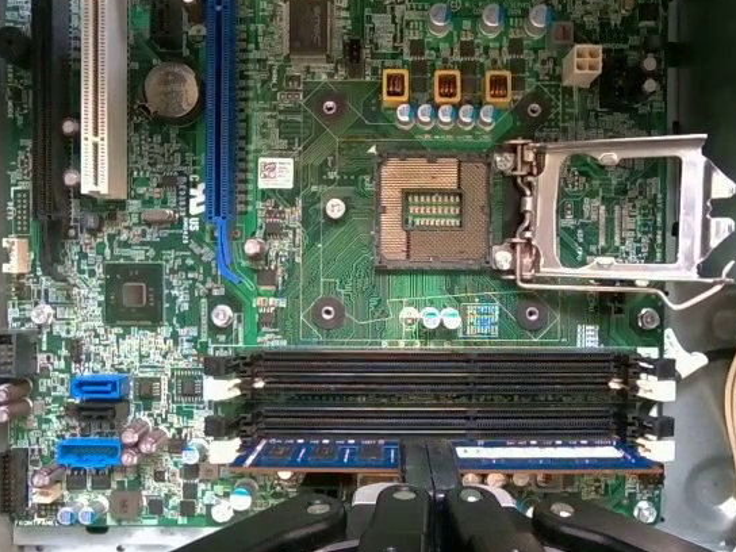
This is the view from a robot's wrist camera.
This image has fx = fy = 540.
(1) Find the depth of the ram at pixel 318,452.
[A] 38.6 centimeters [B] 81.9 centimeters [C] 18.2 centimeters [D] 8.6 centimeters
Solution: C
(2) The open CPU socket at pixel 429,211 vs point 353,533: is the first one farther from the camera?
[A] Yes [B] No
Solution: A
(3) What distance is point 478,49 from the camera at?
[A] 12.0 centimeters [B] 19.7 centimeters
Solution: B
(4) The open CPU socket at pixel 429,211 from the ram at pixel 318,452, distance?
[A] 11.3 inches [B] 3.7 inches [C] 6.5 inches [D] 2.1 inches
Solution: B
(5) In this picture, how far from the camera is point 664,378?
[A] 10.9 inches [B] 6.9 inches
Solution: B
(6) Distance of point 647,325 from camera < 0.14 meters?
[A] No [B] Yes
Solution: A
